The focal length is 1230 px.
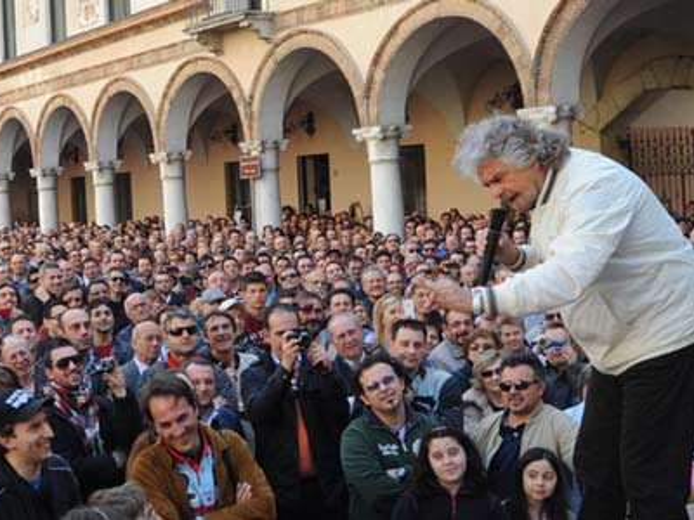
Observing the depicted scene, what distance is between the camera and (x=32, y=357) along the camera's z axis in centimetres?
726

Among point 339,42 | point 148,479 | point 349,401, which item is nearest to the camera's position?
point 148,479

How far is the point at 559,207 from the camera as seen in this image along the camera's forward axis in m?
3.91

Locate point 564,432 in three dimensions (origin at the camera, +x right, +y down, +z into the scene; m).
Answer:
(1.04, 0.83, 5.93)

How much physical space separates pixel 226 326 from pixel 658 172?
46.4 feet

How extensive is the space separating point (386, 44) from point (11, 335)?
11.6 metres

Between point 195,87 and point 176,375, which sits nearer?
point 176,375

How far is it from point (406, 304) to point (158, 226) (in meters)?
17.5

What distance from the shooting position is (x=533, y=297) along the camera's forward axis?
3651 millimetres

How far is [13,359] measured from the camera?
23.1 ft

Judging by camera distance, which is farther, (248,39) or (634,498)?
(248,39)

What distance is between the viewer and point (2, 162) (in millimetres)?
31438

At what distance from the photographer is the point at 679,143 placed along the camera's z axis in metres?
20.1

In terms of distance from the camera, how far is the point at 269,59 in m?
20.6

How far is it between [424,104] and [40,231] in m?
8.36

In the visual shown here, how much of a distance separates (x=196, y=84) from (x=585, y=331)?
20.0m

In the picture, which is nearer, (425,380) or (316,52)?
(425,380)

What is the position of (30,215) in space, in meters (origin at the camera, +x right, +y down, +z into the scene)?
(-10.84, -1.52, 42.00)

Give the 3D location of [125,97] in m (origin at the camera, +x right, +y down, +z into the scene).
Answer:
(-4.71, -3.45, 26.14)

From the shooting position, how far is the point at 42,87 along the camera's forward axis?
1127 inches

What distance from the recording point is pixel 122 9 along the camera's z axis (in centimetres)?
2536

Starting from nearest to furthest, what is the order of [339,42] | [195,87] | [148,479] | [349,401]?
[148,479], [349,401], [339,42], [195,87]

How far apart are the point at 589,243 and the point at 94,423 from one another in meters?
3.42
